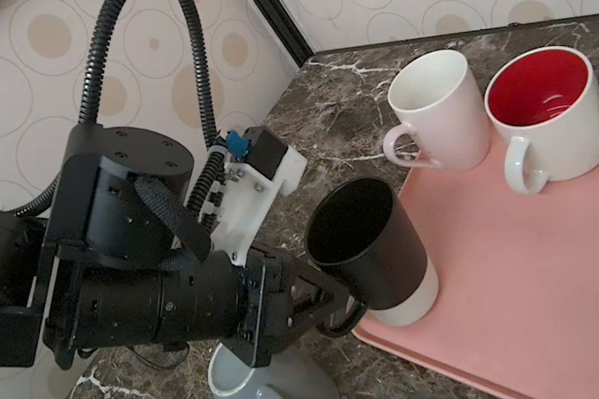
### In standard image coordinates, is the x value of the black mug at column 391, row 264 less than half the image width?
no

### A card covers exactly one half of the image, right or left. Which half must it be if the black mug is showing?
left

